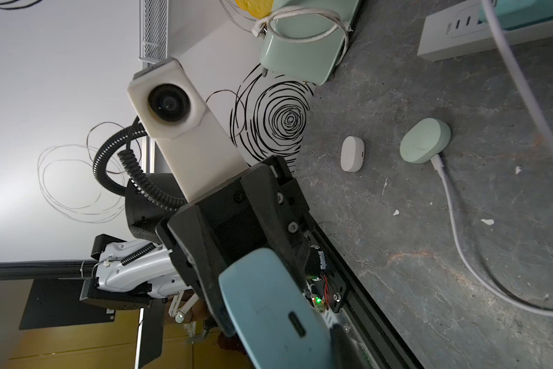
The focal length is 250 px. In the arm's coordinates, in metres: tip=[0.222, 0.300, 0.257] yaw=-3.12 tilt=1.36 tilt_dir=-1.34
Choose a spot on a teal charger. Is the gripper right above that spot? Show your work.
Teal charger: at (545, 3)
Where the gripper would land: (283, 330)
Gap right in the picture ~ 0.200 m
Gap up in the picture ~ 0.208 m
Picture right, in the arm's axes = (cos(yaw), sin(yaw)) = (cos(-3.12), sin(-3.12)) = (-1.000, -0.022)
Picture up, in the arm's axes = (-sin(yaw), cos(yaw)) = (0.022, -1.000)
Move = gap right * picture right + gap up * picture up = 0.200 * (-1.000, -0.022) + 0.208 * (0.022, -1.000) = (-0.195, -0.212) m
Goal = tip + move = (0.222, 0.300) + (-0.195, -0.212) = (0.027, 0.088) m
Distance to move = sqrt((-0.195)**2 + (-0.212)**2) = 0.288 m
Lined up (within 0.02 m)? 0.288 >= 0.02, so no
